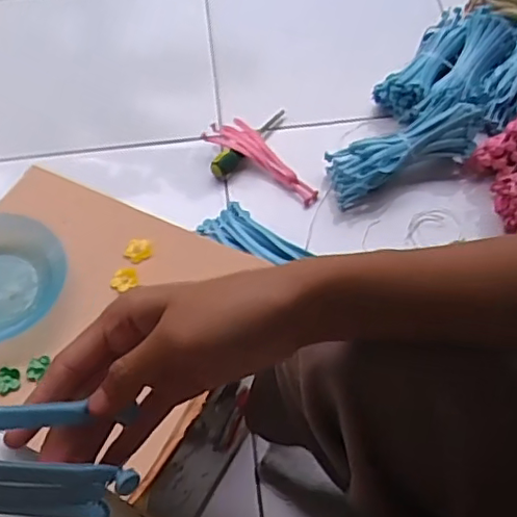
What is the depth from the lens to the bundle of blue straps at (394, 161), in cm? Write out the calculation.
Edges: (329, 184), (483, 120)
Actual size across the line of sight ≈ 23.5 cm
Size in the image = √((483 - 329)² + (184 - 120)²) = 167 px
Focal length ≈ 620 px
Depth = focal length × actual size / size in the image = 620 × 23.5 / 167 = 87.2 cm
